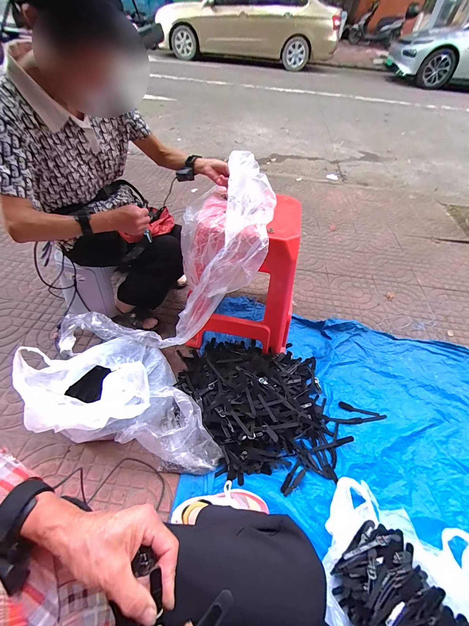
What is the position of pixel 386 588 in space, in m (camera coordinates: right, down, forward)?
(0.325, 0.589, 0.567)

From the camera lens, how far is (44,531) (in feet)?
0.831

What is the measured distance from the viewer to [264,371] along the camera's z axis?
871 mm

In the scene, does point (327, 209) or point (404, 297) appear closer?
point (404, 297)

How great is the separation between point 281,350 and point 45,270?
45.01 inches

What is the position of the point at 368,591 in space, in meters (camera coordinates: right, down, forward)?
(0.288, 0.597, 0.569)

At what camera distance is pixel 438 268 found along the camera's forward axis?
5.128 feet

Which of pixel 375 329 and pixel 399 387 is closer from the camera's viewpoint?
pixel 399 387

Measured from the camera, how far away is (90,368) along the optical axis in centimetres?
81.8

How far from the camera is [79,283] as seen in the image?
99.6cm

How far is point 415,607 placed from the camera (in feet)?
1.752

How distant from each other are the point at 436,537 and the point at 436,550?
34 mm

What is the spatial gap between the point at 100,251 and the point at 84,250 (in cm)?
5.1

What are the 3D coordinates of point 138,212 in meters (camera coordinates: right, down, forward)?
(-0.266, -0.279, 0.734)

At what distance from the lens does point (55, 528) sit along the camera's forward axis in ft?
0.836

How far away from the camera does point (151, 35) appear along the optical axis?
1.880 feet

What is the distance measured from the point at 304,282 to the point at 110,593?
1.323 metres

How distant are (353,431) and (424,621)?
41.4 centimetres

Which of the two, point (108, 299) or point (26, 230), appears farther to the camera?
point (108, 299)

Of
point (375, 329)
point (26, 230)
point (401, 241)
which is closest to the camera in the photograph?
point (26, 230)

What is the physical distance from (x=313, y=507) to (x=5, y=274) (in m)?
1.548

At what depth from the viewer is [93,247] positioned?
89.0 centimetres

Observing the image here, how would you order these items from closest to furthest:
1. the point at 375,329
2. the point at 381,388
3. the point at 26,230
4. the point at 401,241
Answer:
the point at 26,230 → the point at 381,388 → the point at 375,329 → the point at 401,241
